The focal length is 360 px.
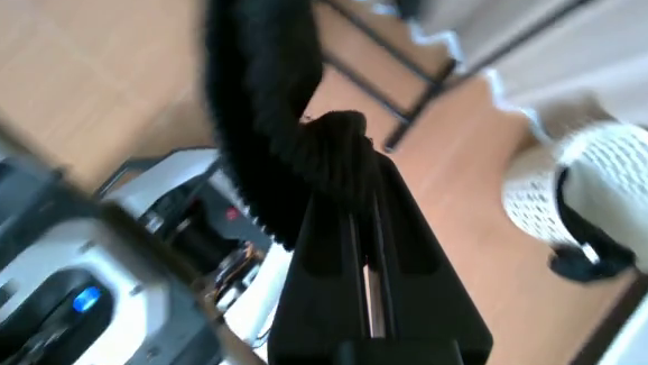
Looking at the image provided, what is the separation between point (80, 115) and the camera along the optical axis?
1.202m

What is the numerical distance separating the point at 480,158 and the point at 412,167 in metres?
0.254

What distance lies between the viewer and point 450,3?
40.37 inches

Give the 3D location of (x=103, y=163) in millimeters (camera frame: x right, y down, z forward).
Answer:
(-726, -63, 1209)

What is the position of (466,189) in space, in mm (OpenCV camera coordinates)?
(512, 24, 1299)

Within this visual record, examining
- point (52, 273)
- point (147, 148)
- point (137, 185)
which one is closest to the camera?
point (52, 273)

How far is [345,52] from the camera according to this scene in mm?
1276

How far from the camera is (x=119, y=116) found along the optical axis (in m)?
1.216

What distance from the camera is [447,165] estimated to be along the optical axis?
1.294 m

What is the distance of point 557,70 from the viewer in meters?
1.003

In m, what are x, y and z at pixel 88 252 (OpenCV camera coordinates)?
(-0.232, 0.068, 0.361)

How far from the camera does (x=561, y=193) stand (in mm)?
1263

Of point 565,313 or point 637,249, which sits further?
point 565,313

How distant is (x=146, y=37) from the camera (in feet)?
4.017

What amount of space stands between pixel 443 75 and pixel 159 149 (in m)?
1.009

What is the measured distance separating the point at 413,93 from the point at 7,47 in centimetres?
135.5

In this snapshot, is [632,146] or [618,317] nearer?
[632,146]

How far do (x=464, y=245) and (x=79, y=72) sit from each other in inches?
56.72

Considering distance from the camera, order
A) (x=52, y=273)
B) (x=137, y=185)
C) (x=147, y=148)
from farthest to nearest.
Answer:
(x=147, y=148) > (x=137, y=185) > (x=52, y=273)

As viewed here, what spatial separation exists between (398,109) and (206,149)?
671 millimetres

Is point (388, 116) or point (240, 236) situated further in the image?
point (388, 116)

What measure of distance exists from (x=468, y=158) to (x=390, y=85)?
38.0cm

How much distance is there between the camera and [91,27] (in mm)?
1208
